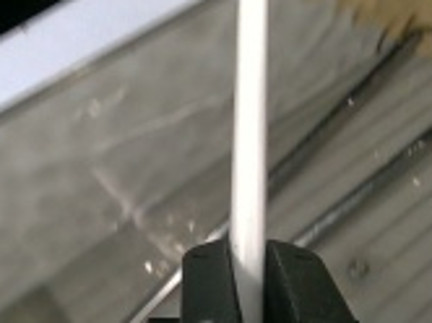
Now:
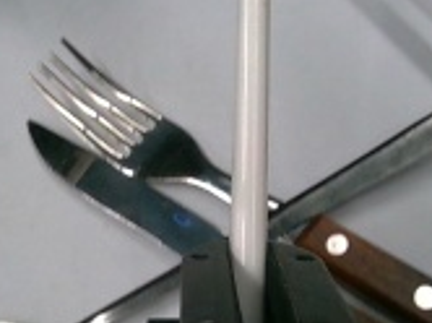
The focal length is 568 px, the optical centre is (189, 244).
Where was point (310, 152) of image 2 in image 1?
out of view
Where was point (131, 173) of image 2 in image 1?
out of view
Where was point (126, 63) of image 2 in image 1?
out of view
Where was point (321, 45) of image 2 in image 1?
out of view
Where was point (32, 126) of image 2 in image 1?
out of view
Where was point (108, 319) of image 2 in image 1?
out of view
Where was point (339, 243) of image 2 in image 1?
out of view
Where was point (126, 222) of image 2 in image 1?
out of view
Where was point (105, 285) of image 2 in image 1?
out of view
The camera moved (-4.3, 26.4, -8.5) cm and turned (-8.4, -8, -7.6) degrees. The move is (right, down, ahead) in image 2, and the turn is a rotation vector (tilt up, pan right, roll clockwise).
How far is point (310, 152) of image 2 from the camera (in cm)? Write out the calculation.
In image 1: out of view, so can't triangulate
Estimated depth: about 17.9 cm
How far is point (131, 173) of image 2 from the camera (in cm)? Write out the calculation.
In image 1: out of view, so can't triangulate
Estimated depth: about 18.4 cm
